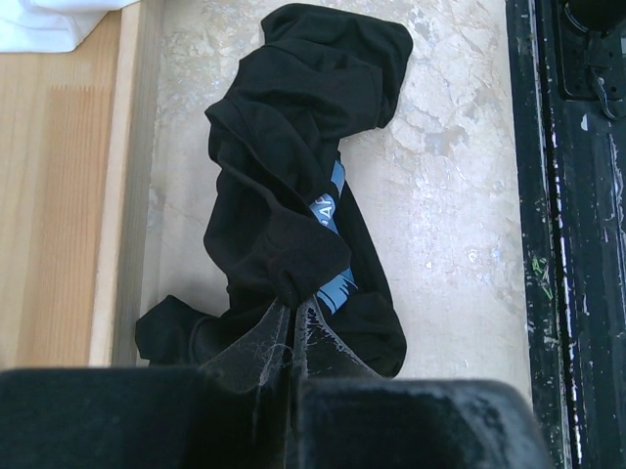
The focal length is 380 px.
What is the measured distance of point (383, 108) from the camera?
1.159ft

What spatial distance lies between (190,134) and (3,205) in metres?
0.17

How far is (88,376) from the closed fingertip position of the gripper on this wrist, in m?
0.12

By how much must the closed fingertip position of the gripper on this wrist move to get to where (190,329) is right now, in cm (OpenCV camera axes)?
(-8.8, 4.4, 13.7)

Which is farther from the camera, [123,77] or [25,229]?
[25,229]

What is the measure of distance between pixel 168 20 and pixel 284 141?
0.692 ft

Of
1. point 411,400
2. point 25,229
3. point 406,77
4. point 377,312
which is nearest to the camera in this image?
point 411,400

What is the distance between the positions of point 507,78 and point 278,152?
0.28 metres

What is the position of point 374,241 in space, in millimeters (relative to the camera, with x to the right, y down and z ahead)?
(53, 4, 361)

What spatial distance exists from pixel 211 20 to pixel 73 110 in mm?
160

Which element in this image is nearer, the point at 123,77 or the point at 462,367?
the point at 123,77

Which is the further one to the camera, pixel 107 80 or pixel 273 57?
pixel 107 80

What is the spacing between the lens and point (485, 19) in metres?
0.41

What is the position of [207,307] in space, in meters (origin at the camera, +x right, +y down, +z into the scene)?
(-0.098, 0.062, 0.338)

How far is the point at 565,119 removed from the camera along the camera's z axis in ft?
1.31

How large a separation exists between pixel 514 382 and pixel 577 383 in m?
0.06

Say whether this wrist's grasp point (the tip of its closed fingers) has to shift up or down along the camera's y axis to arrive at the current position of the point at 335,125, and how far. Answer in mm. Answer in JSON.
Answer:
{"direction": "up", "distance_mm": 116}

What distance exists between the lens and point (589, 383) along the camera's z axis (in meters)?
0.36

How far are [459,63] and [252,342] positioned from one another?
40.6cm

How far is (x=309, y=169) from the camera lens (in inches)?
11.18

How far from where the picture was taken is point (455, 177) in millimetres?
379

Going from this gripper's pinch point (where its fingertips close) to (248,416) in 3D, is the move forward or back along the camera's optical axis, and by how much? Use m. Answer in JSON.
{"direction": "back", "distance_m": 0.101}

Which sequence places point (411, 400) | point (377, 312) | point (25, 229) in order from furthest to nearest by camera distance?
point (25, 229) > point (377, 312) > point (411, 400)

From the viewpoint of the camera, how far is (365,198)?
0.37 metres

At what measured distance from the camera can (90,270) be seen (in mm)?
328

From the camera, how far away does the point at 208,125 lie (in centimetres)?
36.3

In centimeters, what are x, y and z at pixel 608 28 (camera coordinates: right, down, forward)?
(30.7, -22.1, 39.8)
